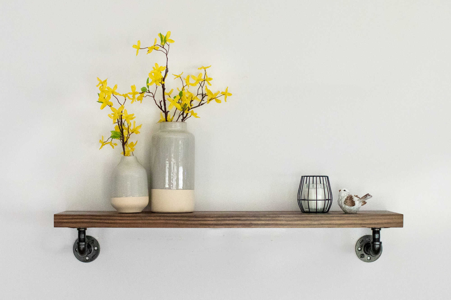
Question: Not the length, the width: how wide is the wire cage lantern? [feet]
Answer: The wire cage lantern is approximately 0.4 feet in width.

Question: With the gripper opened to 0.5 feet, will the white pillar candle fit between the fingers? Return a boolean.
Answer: True

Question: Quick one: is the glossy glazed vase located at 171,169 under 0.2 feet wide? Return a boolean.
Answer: False

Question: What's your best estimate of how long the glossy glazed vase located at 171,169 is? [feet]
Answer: At its longest, the glossy glazed vase located at 171,169 measures roughly 0.9 feet.

